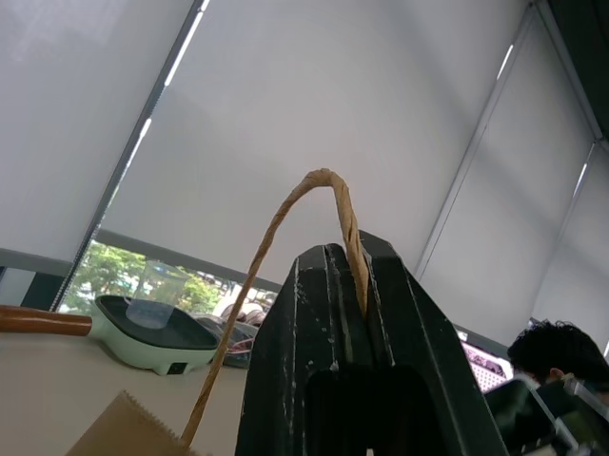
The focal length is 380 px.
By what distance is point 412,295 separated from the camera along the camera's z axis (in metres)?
0.066

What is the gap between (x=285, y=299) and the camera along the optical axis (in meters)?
0.068

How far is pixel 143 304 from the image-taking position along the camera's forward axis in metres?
0.590

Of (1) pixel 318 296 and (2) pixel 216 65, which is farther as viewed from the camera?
(2) pixel 216 65

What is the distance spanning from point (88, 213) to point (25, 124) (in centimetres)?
18.4

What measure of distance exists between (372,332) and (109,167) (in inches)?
30.73

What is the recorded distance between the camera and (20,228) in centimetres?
63.7

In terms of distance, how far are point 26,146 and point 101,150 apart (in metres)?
0.118

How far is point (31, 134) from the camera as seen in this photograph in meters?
0.616

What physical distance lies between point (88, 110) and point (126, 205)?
0.214m

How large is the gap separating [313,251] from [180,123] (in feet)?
2.783

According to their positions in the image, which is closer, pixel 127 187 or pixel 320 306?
pixel 320 306

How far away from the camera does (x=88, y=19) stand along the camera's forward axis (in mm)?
634

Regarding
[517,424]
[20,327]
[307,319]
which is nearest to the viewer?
[307,319]

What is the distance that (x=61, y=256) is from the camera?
0.699 m

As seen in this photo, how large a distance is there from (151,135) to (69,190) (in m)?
0.209

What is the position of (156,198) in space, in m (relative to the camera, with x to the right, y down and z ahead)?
(-0.338, -0.063, 0.845)

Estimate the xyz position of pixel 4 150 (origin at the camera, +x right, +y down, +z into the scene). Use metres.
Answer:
(-0.486, -0.121, 0.595)

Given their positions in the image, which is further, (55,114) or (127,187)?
(127,187)

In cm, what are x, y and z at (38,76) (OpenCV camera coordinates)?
(-43.6, -24.4, 60.4)

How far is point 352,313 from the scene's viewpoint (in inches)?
2.55

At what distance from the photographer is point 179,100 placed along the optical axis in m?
0.832

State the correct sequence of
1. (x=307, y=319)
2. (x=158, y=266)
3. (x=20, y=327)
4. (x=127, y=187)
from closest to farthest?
(x=307, y=319), (x=20, y=327), (x=158, y=266), (x=127, y=187)
